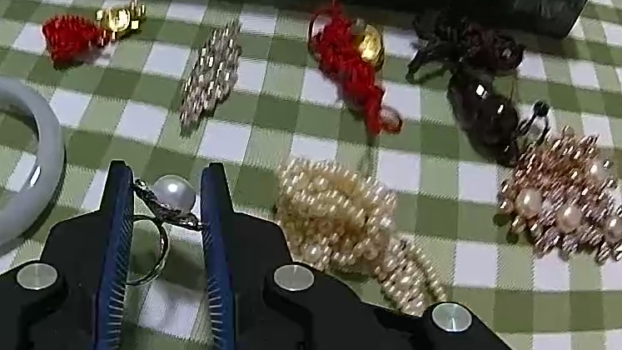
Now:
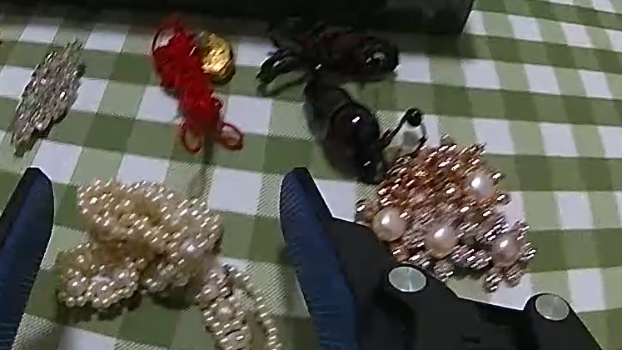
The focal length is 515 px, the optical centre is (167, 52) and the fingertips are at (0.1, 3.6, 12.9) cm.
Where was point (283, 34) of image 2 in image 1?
[427, 27]
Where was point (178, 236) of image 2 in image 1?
[377, 212]
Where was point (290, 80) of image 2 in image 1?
[433, 70]
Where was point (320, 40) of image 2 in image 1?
[464, 35]
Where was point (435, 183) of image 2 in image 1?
[559, 168]
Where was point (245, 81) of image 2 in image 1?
[394, 69]
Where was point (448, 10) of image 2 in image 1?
[562, 14]
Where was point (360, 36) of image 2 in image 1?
[495, 34]
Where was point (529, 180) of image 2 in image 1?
out of view
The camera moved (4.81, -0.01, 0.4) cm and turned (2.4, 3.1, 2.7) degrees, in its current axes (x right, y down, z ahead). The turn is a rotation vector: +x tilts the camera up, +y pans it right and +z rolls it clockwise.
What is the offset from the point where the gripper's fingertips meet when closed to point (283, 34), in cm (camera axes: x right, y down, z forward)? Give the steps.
In image 1: (427, 27)
Lens distortion: too large to triangulate
Depth by eye ≈ 18.4 cm
Right of the camera = (x − centre x) × depth / focal length = (283 − 167) × 18.4 / 515 = 4.1 cm
Down from the camera = (y − centre y) × depth / focal length = (34 − 52) × 18.4 / 515 = -0.6 cm
From the fingertips = (right, down, depth) − fingertips = (4.1, -0.6, 18.4) − (0.1, 3.6, 12.9) = (4.0, -4.2, 5.5) cm
Is that point where the fingertips would close? no
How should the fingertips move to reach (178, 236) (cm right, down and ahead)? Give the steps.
In image 1: (377, 212)
Lens distortion: too large to triangulate
Depth by eye ≈ 12.0 cm
Right of the camera ≈ 0.3 cm
Down from the camera ≈ 4.5 cm
From the fingertips = (right, down, depth) − fingertips = (0.3, 4.5, 12.0) − (0.1, 3.6, 12.9) = (0.2, 0.9, -0.9) cm
Is that point where the fingertips would close? yes
